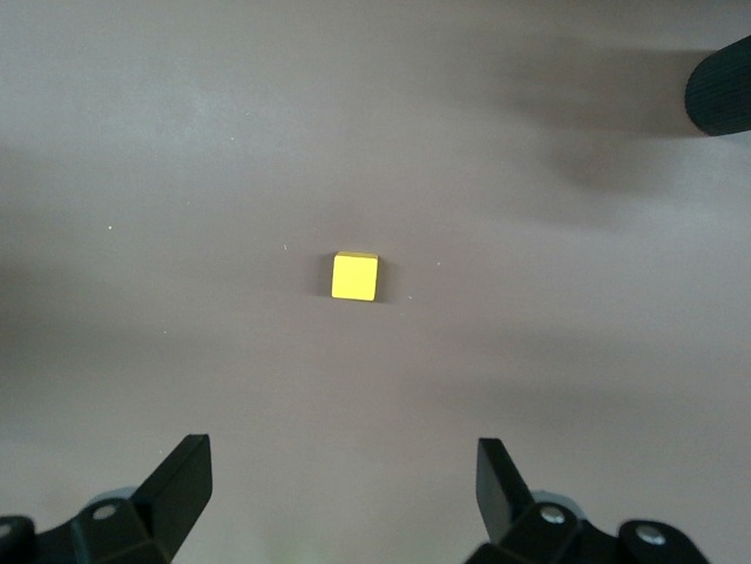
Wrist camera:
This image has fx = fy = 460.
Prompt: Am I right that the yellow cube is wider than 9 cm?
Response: no

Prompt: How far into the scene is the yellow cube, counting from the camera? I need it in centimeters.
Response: 52.7 cm

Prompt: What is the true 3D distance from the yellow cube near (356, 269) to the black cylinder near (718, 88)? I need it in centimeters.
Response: 43.2 cm

